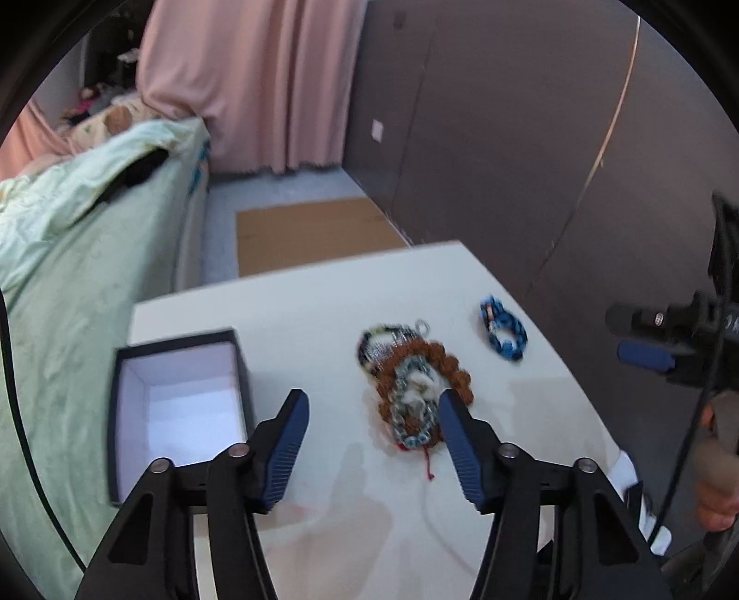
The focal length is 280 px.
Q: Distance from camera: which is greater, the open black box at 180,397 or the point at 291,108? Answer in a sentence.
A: Of the open black box at 180,397 and the point at 291,108, the more distant from the viewpoint is the point at 291,108.
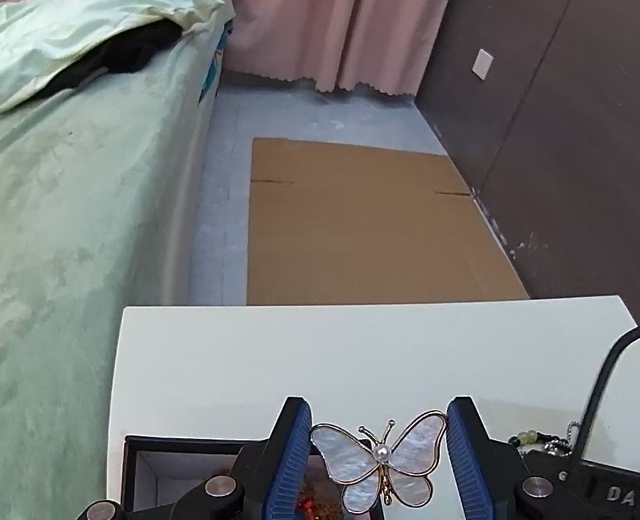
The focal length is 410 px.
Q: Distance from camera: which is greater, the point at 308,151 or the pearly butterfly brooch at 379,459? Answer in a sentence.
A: Of the point at 308,151 and the pearly butterfly brooch at 379,459, the more distant from the viewpoint is the point at 308,151.
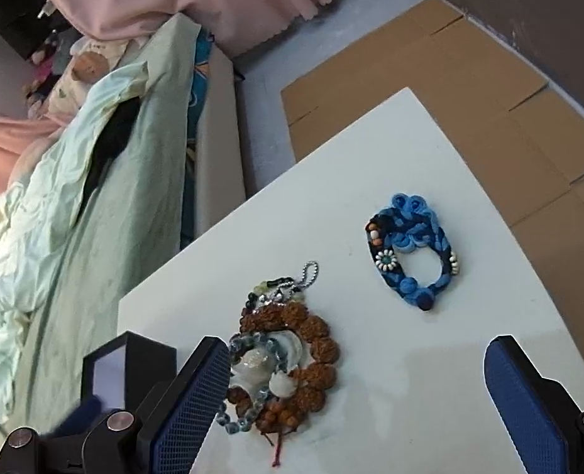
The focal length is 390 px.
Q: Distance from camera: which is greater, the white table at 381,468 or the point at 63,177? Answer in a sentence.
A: Of the white table at 381,468 and the point at 63,177, the more distant from the viewpoint is the point at 63,177.
